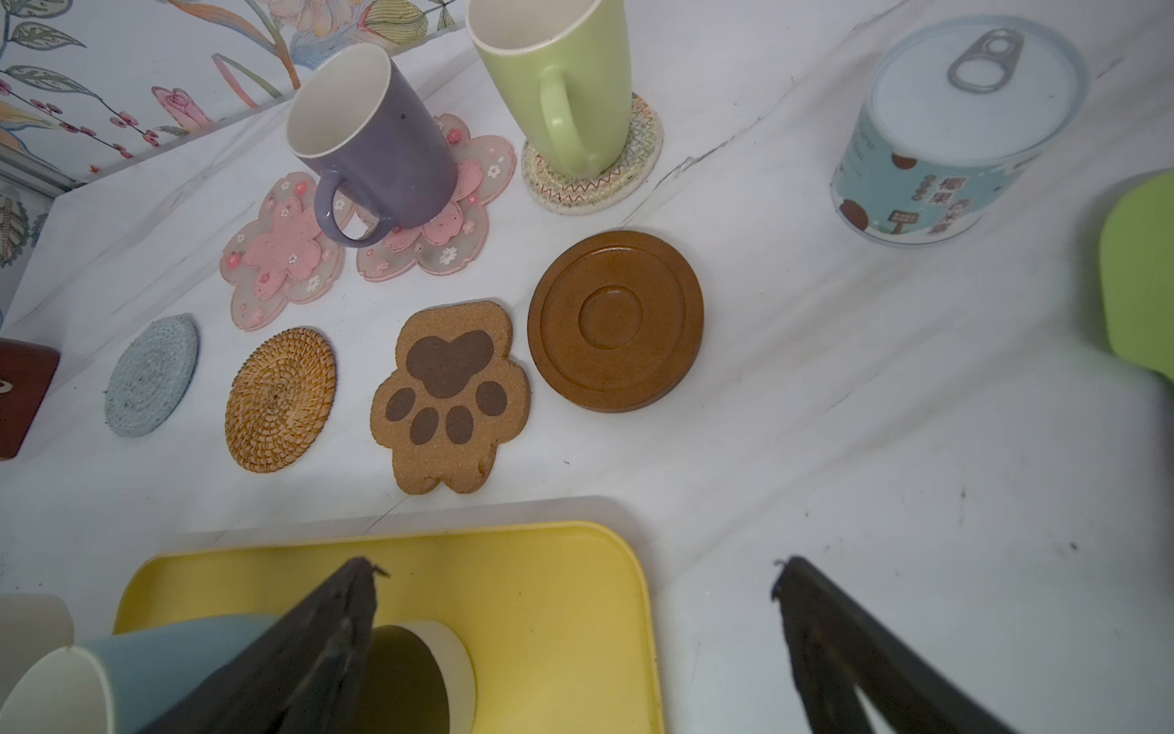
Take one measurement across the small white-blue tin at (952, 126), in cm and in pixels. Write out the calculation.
True span ≈ 7.5 cm
Opposite edges: (882, 62), (1013, 183)
Span in pixels = √((1013 - 882)² + (183 - 62)²) = 178 px
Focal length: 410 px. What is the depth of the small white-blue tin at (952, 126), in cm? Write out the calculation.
Depth = focal length × true span / span in pixels = 410 × 7.5 / 178 = 17.3 cm
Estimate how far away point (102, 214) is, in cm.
51.0
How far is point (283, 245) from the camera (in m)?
0.38
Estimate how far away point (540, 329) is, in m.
0.26
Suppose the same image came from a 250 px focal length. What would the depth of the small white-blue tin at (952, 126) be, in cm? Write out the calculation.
Depth = focal length × true span / span in pixels = 250 × 7.5 / 178 = 10.5 cm
